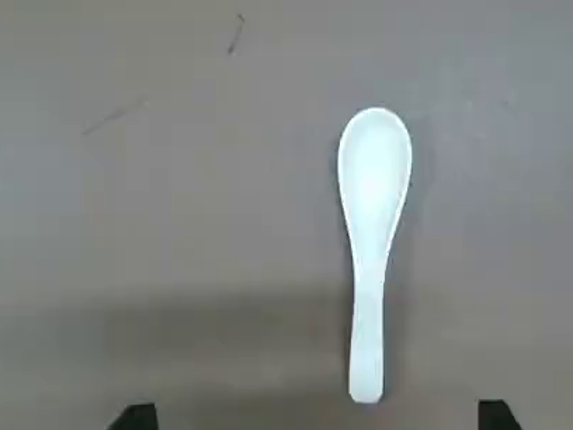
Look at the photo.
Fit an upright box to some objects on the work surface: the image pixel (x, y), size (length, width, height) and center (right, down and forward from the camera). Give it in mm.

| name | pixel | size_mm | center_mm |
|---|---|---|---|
| white spoon | [374, 158] | [142, 34, 18] | [43, 21, 265] |

